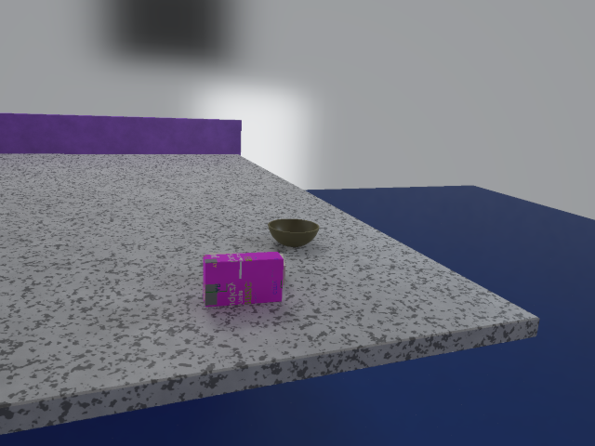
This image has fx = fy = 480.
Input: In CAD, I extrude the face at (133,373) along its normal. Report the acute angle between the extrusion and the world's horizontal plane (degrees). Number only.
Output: 90
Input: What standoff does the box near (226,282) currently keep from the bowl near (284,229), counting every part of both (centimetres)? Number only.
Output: 18.0
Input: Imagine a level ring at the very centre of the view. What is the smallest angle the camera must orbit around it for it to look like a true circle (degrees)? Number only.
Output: 75
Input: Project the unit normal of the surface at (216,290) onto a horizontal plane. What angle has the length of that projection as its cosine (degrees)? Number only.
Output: 0
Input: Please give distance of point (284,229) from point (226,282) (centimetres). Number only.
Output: 31.9
